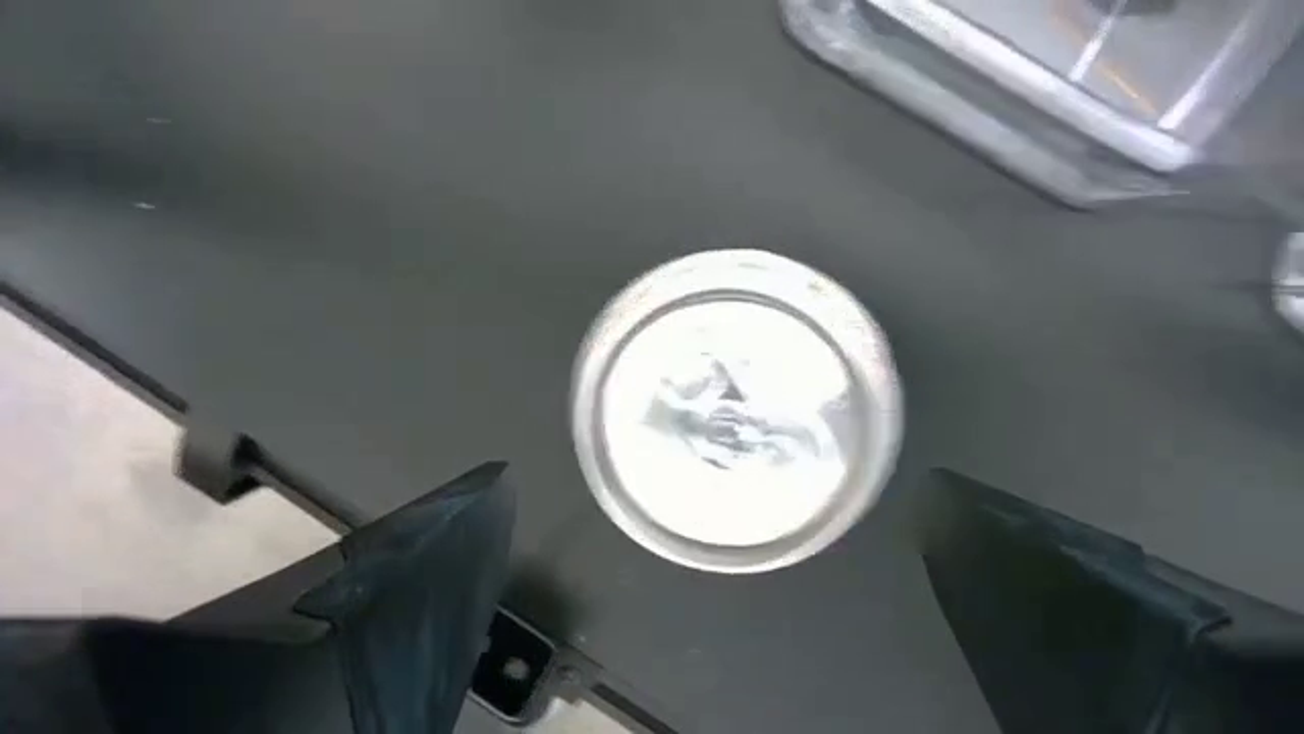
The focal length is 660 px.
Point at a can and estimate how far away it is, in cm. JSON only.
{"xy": [736, 386], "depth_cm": 13.2}
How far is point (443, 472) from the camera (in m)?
0.279
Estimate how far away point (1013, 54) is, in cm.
21.0
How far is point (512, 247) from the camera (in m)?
0.255
